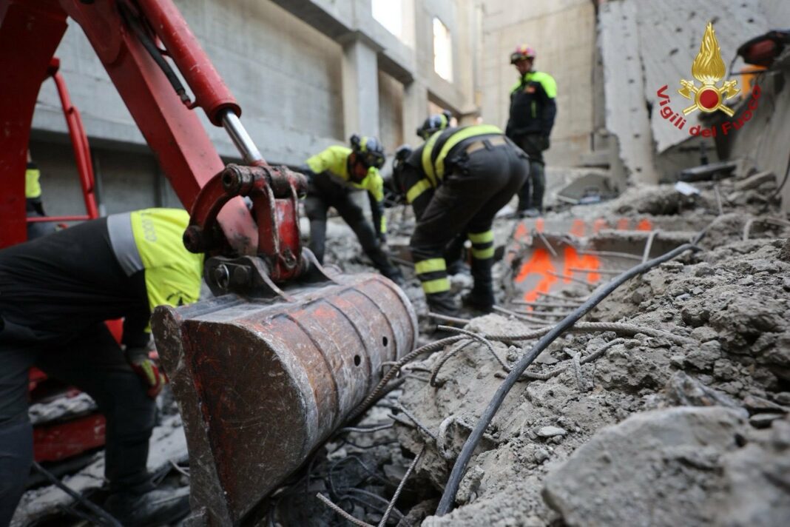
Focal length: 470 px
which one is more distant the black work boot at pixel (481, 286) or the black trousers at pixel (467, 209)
the black work boot

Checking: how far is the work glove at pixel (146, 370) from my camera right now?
5.6 feet

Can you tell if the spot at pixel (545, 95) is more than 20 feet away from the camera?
nope

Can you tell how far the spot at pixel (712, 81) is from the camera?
4.6 feet

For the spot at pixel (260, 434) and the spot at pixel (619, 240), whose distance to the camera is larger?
the spot at pixel (619, 240)

